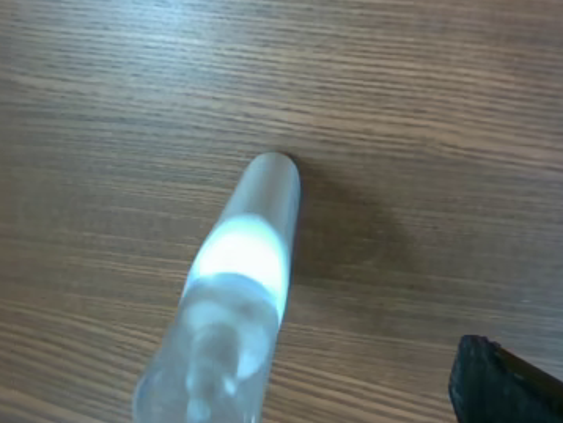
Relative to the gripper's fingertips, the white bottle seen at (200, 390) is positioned 2 mm left, 27 mm down and 16 mm forward.
